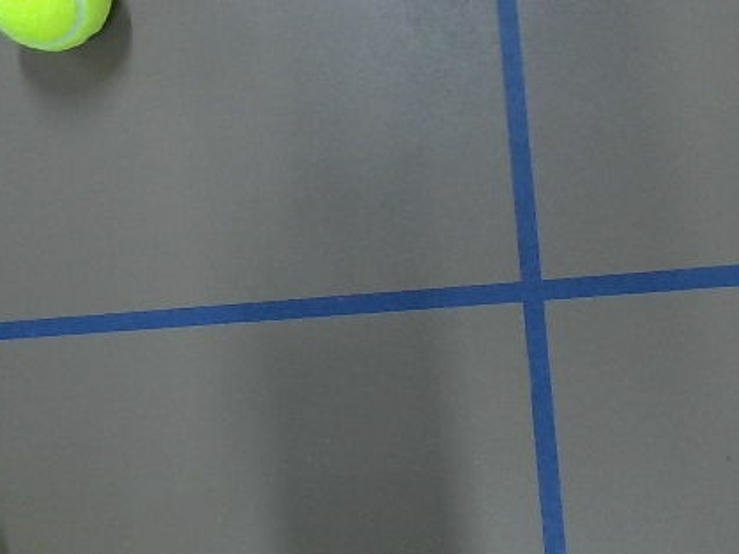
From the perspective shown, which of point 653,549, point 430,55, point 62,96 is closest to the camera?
point 653,549

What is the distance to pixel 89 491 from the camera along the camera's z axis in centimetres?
42.9

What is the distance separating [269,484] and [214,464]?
0.101 ft

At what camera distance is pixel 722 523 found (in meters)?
0.38

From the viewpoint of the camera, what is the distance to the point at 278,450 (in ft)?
1.36

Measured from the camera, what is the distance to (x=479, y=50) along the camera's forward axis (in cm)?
42.1

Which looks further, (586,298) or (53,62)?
(53,62)

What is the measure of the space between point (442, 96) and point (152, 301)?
18.7 centimetres

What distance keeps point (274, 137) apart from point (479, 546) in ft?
0.76

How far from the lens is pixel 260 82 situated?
17.23 inches

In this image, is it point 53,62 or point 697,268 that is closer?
point 697,268

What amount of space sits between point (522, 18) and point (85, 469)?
32.8 centimetres

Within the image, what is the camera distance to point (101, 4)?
422mm

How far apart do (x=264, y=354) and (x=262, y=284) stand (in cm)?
3.7

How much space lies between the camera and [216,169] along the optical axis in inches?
17.18

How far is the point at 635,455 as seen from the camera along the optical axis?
0.39 m

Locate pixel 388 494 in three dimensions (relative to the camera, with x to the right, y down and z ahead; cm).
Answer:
(0.9, 10.8, 40.4)

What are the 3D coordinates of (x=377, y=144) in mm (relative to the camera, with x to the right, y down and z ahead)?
(4, -69, 424)

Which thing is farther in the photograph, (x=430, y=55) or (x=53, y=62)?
(x=53, y=62)

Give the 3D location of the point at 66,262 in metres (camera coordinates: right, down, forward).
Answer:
(-0.167, -0.008, 0.445)

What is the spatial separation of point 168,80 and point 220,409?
0.596 feet

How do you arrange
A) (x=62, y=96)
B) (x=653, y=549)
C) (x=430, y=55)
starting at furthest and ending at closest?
(x=62, y=96) → (x=430, y=55) → (x=653, y=549)

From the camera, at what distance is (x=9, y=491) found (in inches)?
17.15
